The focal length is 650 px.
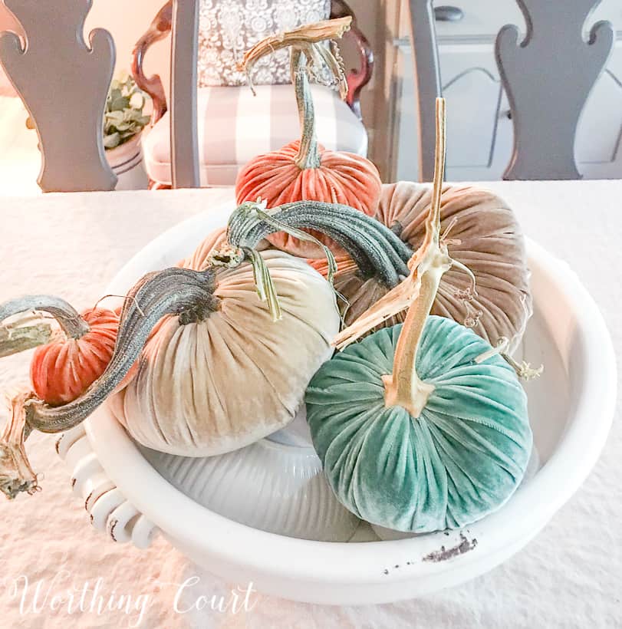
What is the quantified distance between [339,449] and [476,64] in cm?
116

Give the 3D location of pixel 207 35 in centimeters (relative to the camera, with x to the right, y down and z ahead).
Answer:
(-21, -56, 130)

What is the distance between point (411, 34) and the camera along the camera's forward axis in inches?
29.6

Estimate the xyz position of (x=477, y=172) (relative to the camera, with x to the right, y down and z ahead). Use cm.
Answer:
(36, -30, 139)

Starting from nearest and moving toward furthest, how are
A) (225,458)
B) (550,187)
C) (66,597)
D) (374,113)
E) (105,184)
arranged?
(225,458), (66,597), (550,187), (105,184), (374,113)

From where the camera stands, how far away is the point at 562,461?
0.26 meters

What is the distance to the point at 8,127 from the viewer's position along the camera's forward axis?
1752 mm

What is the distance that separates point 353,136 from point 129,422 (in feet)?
3.38

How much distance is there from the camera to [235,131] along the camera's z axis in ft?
3.98

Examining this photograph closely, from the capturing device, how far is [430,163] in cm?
77

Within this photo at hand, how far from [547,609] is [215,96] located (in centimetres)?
119

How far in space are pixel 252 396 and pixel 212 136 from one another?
41.0 inches

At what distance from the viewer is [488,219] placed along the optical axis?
1.06 feet

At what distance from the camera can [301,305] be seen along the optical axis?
0.27 meters

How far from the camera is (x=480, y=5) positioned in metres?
1.17

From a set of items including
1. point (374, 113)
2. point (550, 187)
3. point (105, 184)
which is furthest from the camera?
point (374, 113)

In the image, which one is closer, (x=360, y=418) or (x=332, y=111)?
(x=360, y=418)

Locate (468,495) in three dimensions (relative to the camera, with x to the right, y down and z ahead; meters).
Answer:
(0.06, 0.07, 0.23)

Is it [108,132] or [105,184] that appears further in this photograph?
[108,132]

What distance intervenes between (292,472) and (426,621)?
11 centimetres

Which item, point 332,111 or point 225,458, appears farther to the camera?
point 332,111

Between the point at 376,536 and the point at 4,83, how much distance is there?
76.0 inches

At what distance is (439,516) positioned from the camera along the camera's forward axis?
0.78ft
